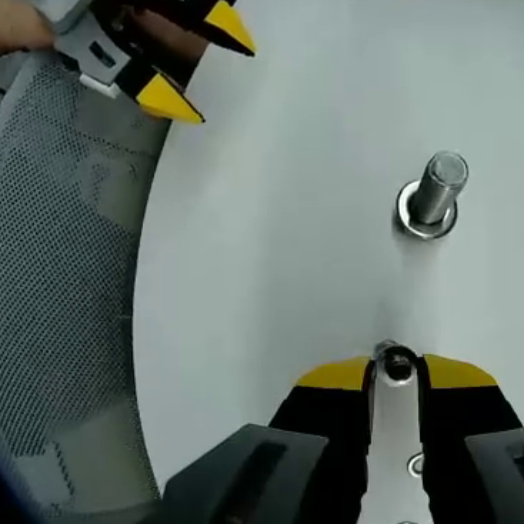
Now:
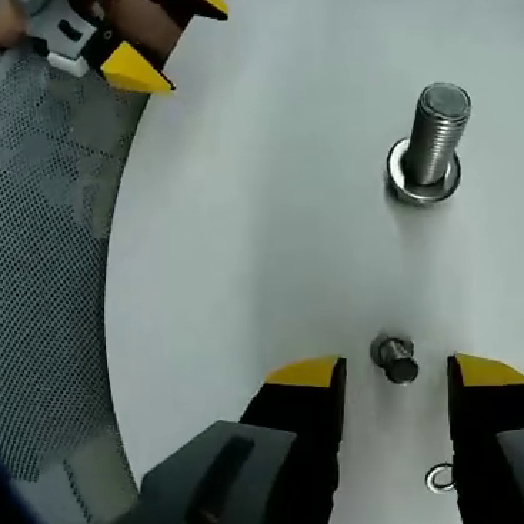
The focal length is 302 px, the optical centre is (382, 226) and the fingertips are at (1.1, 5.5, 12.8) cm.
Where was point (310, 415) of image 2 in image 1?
[341, 418]
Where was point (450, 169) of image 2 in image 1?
[449, 212]
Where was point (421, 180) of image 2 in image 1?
[424, 220]
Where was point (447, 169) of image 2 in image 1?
[446, 212]
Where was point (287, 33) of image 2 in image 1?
[308, 61]
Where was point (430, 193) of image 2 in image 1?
[431, 231]
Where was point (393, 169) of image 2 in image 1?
[401, 208]
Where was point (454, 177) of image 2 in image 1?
[452, 218]
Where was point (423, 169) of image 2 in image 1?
[426, 211]
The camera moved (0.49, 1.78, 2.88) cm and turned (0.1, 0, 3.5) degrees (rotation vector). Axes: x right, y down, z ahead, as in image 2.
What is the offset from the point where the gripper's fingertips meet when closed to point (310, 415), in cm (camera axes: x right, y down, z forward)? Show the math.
Same point in image 1: (341, 418)
Lens distortion: too large to triangulate
Depth by eye ≈ 7.4 cm
Right of the camera ≈ -2.1 cm
Down from the camera ≈ 5.6 cm
From the fingertips = (right, down, depth) − fingertips = (-2.1, 5.6, 7.4) − (1.1, 5.5, 12.8) = (-3.2, 0.1, -5.4) cm
Between the fingers? no
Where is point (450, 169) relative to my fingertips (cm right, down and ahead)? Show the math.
Same point in image 1: (449, 212)
Lens distortion: small
Without the rotation = (449, 212) rotated by (-0.1, 0, -3.5) degrees = (448, 208)
Shift in y = 208 − 169 = 39 px
Pixels from centre = 208 − 226 = -18 px
Depth = (focal length × move down − pixels from centre × move ahead) ÷ shift = (302 × 1.78 − (-18) × 2.88) ÷ 39 = (537.56 − (-51.84)) ÷ 39 = 589.4 ÷ 39 = 15.1 cm
Right of the camera = (x − centre x) × depth ÷ focal length = (450 − 382) × 15.1 ÷ 302 = 3.4 cm
Down from the camera = (y − centre y) × depth ÷ focal length = (169 − 226) × 15.1 ÷ 302 = -2.8 cm
From the fingertips = (right, down, depth) − fingertips = (3.4, -2.8, 15.1) − (1.1, 5.5, 12.8) = (2.3, -8.3, 2.3) cm
Between the fingers? no
